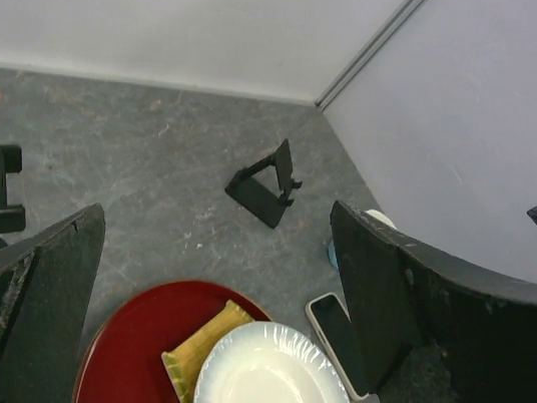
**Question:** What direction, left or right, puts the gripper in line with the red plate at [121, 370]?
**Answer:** left

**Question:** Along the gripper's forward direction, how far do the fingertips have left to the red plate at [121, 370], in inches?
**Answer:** ~0.8 in

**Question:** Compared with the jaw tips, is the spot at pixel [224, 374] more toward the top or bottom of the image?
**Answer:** bottom

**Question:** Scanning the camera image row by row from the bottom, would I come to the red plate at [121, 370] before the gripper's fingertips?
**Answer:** yes

